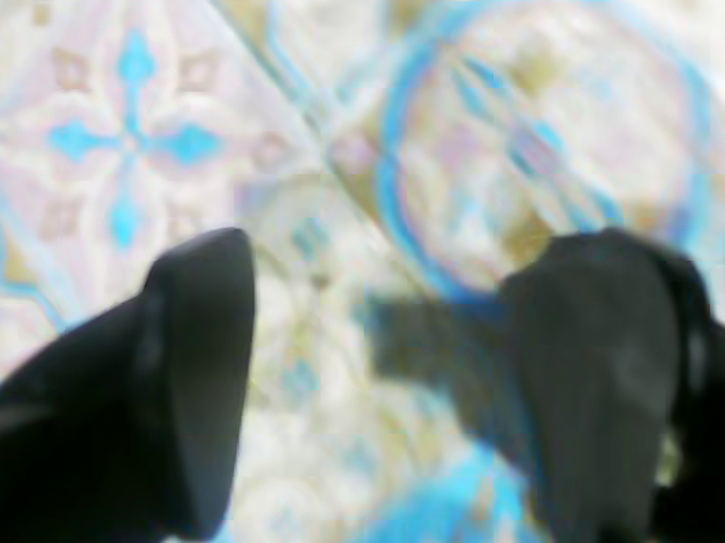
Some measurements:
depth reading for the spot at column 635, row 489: 76 millimetres.
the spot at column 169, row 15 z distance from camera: 200 millimetres.
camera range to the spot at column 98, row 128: 206 millimetres.
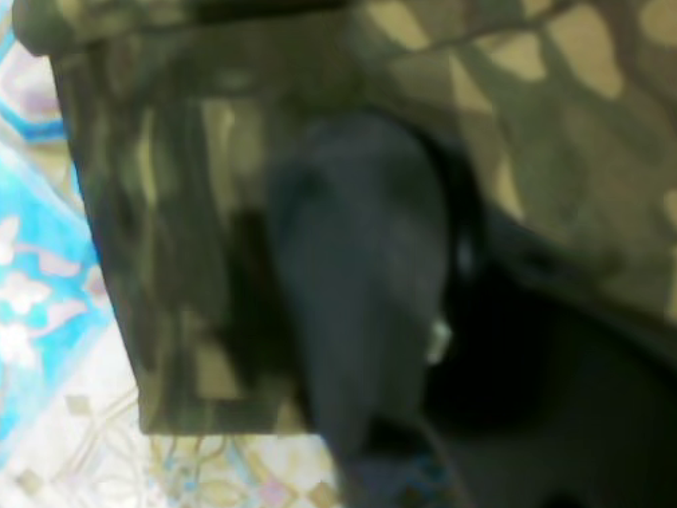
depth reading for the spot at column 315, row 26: 188 millimetres.
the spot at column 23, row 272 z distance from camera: 207 millimetres.
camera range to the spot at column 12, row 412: 213 millimetres.
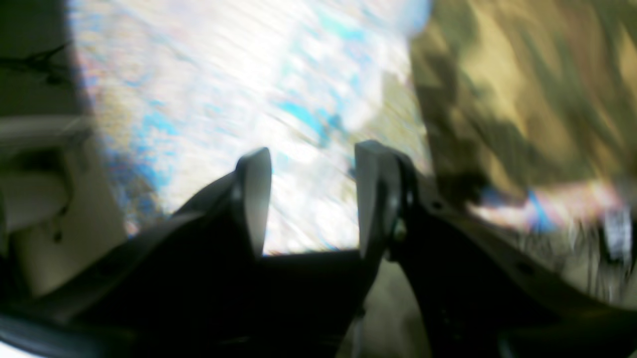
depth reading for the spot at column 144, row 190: 335 millimetres.
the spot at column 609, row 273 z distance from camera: 158 millimetres.
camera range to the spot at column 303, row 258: 243 millimetres.
